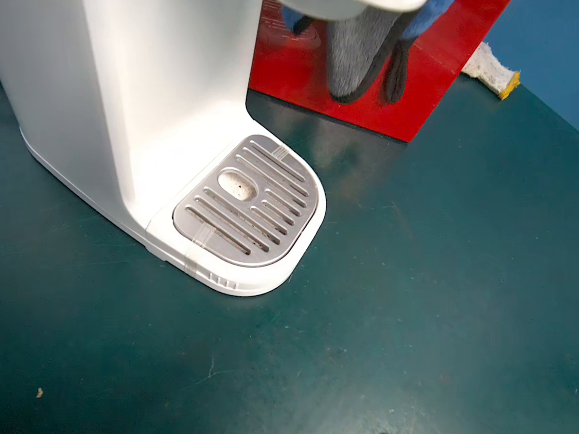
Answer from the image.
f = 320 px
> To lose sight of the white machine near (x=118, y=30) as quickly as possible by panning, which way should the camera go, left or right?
right
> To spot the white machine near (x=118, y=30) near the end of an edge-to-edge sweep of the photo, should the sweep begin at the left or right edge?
right
